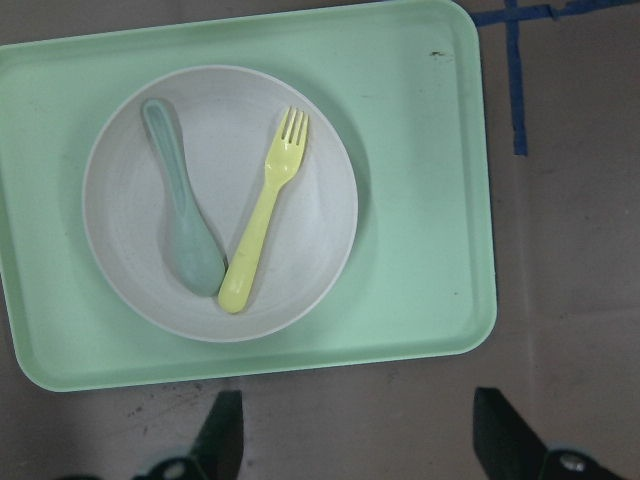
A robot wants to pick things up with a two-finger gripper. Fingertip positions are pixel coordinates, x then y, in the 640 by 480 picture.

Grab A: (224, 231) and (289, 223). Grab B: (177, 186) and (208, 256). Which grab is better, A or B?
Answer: A

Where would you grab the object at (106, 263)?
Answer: [[233, 200], [295, 210]]

